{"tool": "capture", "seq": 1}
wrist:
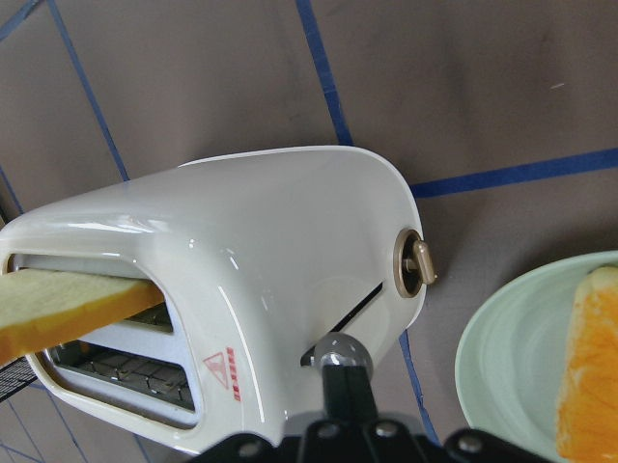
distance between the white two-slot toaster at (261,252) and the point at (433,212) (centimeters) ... 15
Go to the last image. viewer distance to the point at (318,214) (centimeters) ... 20
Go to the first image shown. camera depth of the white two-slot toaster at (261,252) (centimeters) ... 17
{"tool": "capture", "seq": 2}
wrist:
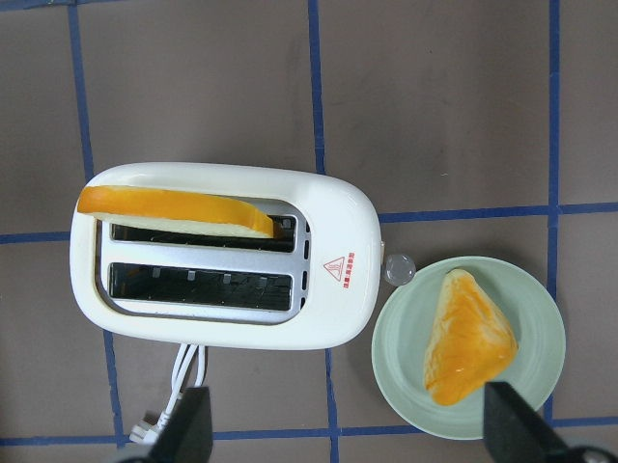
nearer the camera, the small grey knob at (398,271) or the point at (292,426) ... small grey knob at (398,271)
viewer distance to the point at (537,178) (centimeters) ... 46
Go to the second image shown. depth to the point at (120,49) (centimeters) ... 45
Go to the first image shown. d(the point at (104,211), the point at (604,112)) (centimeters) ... 24
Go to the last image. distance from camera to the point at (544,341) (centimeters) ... 47
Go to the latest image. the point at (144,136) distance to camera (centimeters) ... 46
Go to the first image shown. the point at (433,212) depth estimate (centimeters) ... 28
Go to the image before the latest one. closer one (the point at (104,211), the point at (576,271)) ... point at (104,211)
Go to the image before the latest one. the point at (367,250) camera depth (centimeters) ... 22
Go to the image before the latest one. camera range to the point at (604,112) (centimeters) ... 22
